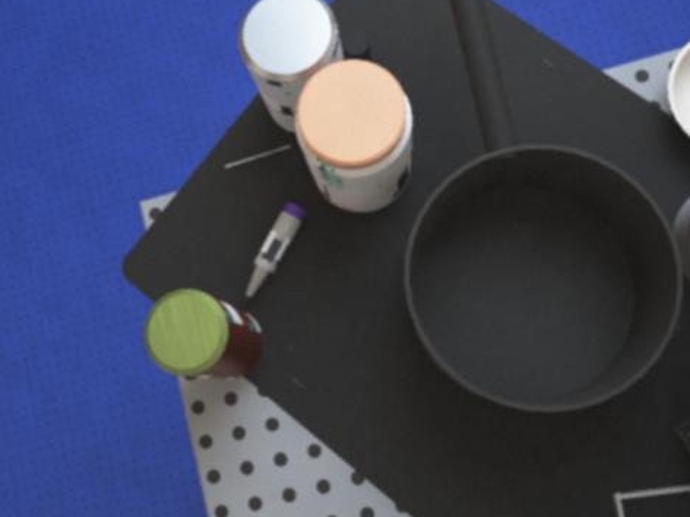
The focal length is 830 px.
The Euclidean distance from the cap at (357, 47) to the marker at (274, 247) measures 6.5 inches.
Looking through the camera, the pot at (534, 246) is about 24.7 inches away.
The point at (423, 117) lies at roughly 25.7 inches from the camera.
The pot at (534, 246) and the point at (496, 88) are 5.3 inches apart.
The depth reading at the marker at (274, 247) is 24.7 inches.
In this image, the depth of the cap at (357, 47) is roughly 25.0 inches.
